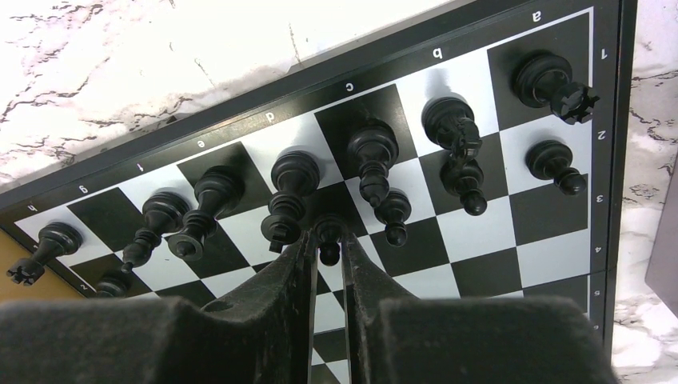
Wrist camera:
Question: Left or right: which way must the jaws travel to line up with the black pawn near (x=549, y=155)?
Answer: right

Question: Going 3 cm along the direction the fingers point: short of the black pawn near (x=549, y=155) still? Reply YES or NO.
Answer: NO

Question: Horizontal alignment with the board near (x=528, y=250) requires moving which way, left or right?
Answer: right

